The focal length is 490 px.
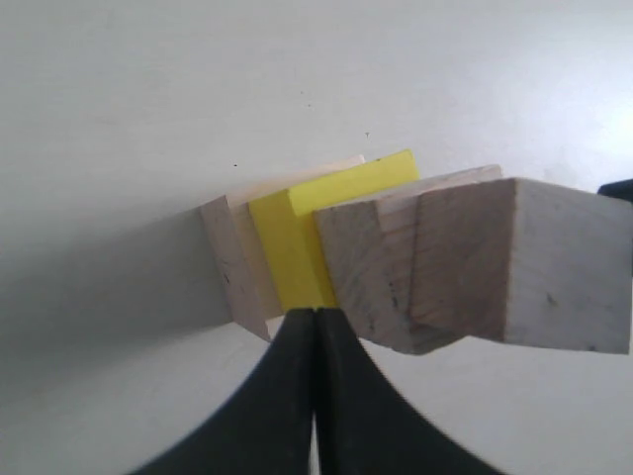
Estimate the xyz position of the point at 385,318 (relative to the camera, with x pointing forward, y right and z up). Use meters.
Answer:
(0.155, 0.022, -0.033)

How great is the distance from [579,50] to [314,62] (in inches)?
10.60

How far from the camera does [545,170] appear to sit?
42.7cm

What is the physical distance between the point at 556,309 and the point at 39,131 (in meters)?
0.273

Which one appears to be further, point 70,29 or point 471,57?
point 471,57

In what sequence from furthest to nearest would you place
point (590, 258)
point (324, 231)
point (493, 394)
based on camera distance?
point (493, 394)
point (324, 231)
point (590, 258)

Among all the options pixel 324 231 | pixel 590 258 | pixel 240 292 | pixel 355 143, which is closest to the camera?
pixel 590 258

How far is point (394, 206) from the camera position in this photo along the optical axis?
0.143 m

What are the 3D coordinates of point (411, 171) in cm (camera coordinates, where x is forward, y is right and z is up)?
(20.5, 4.1, 1.8)

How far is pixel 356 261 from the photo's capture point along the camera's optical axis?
163 millimetres

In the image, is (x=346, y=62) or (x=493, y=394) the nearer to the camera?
(x=346, y=62)

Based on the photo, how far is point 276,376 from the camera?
0.084 meters

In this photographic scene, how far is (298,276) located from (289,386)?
0.406 feet

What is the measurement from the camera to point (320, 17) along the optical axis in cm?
34.8

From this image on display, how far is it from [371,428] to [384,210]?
0.081 m

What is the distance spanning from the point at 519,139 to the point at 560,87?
0.070m

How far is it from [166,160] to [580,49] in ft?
1.266

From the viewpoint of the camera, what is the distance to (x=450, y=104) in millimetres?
390

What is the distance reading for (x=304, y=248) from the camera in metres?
0.188

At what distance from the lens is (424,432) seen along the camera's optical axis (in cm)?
6.9

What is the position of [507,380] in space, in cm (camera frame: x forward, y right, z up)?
(39.7, 15.6, -13.3)

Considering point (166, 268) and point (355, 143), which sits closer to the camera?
point (166, 268)

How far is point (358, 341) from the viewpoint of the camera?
0.323 feet
